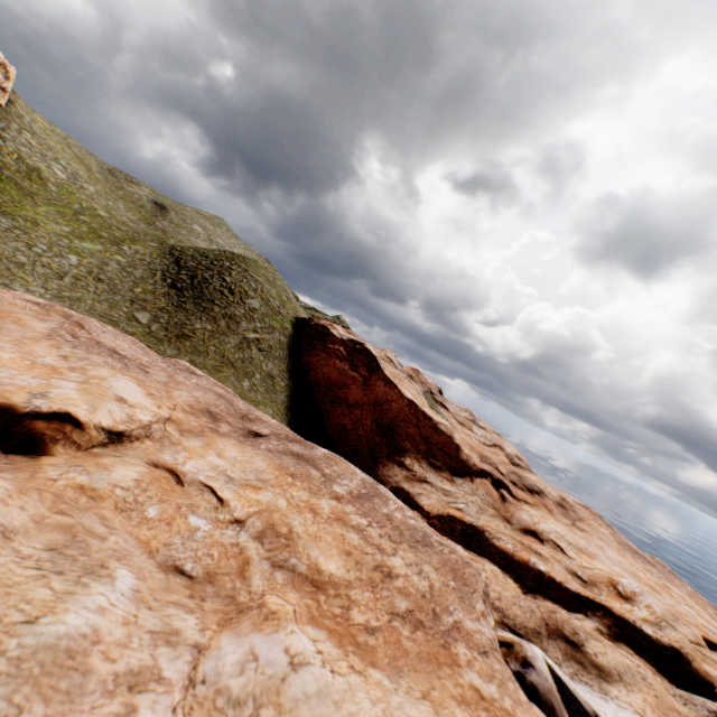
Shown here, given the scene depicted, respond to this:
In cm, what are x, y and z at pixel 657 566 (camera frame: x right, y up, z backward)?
(3149, -2192, -3781)

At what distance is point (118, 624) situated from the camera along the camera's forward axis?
9.03 m

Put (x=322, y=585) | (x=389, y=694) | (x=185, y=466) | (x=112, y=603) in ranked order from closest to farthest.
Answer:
(x=112, y=603), (x=389, y=694), (x=322, y=585), (x=185, y=466)

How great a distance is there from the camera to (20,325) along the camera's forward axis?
1906 cm

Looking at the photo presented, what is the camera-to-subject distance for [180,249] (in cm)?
4112

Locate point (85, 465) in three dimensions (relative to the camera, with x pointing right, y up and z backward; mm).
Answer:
(-10255, -4022, -13477)

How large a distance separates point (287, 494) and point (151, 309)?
21.7 m

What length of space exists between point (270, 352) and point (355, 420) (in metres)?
10.6

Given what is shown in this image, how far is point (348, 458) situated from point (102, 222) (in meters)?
36.1

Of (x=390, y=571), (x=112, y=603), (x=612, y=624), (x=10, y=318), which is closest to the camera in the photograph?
(x=112, y=603)

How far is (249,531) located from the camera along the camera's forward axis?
47.4ft

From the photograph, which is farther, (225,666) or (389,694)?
(389,694)

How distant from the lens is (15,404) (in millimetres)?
13289

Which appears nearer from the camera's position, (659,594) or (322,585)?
(322,585)

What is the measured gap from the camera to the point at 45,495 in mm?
11227

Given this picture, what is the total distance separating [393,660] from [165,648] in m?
6.98

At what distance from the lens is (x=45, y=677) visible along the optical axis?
735 centimetres

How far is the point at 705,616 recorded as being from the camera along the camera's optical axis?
3111cm

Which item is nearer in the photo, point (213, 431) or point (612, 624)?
point (213, 431)

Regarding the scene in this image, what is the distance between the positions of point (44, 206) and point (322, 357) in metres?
29.3

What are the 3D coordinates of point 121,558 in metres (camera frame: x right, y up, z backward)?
(-7.23, -6.10, -10.94)

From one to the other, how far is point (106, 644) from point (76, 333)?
18158mm

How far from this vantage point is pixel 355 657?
11359mm
